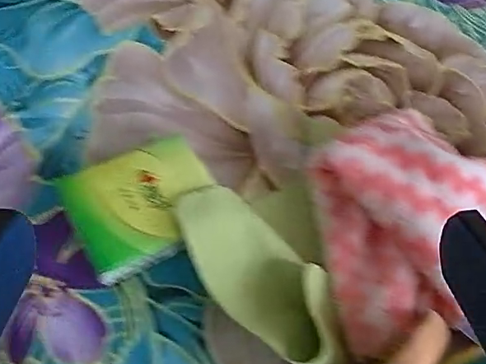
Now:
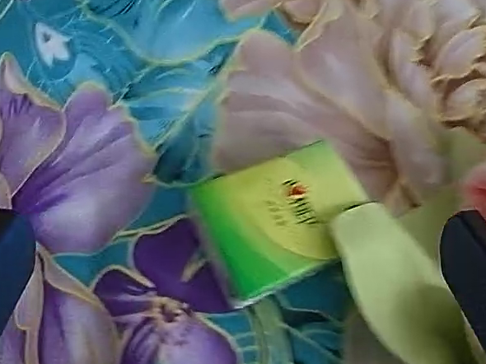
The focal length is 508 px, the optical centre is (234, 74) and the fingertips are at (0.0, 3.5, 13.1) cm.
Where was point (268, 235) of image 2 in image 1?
[121, 218]
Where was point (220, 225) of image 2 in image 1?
[80, 211]
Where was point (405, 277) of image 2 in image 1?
[251, 252]
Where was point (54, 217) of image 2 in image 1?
out of view
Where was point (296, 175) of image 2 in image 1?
[148, 164]
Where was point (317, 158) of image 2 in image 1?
[169, 149]
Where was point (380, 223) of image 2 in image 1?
[225, 204]
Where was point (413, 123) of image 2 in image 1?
[274, 115]
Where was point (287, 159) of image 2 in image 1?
[143, 152]
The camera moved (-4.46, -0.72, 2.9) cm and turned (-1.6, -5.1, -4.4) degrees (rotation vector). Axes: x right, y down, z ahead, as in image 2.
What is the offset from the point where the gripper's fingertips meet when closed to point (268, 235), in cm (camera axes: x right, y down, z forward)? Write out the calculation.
Match in image 1: (121, 218)
Lens distortion: small
Corrected for the turn = (121, 218) rotated by (1.6, 5.1, 4.4) degrees = (158, 193)
Shift in x = 158 - 268 = -110 px
Pixels from centre = 158 - 234 = -76 px
Depth = (focal length · move right - pixels from centre · move ahead) / shift = (508 · (-4.46) - (-76) · 2.9) / (-110) = (-2265.68 - (-220.4)) / (-110) = -2045.28 / (-110) = 18.6 cm
Right of the camera ≈ 1.3 cm
Down from the camera ≈ 6.2 cm
From the fingertips = (right, down, depth) - fingertips = (1.3, 6.2, 18.6) - (0.0, 3.5, 13.1) = (1.3, 2.7, 5.5) cm
Would closing now pinch that exact spot? no
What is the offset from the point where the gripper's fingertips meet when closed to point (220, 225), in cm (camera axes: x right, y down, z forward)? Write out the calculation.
Match in image 1: (80, 211)
Lens distortion: too large to triangulate
Estimated depth ≈ 17.6 cm
Right of the camera ≈ -0.5 cm
Down from the camera ≈ 5.4 cm
From the fingertips = (right, down, depth) - fingertips = (-0.5, 5.4, 17.6) - (0.0, 3.5, 13.1) = (-0.5, 1.9, 4.5) cm
Would closing now pinch that exact spot? no
